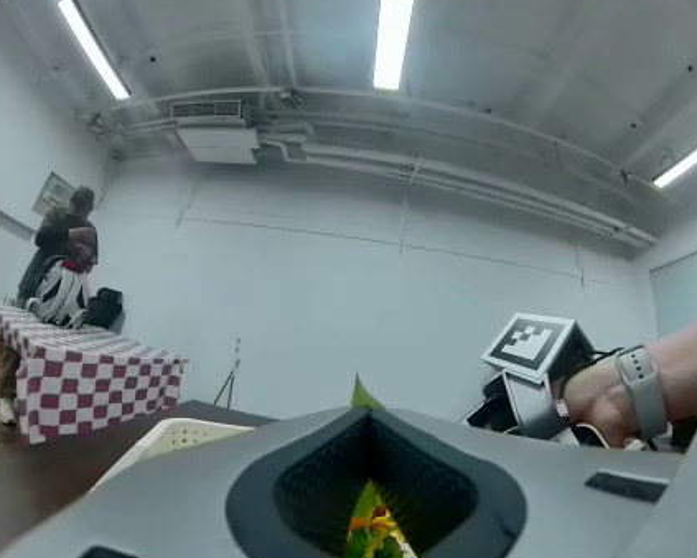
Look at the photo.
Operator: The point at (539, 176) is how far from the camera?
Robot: 2.57 m
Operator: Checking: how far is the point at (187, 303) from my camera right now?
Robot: 2.32 m
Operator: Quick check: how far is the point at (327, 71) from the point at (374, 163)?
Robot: 1.11 m
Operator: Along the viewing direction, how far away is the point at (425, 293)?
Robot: 2.33 m
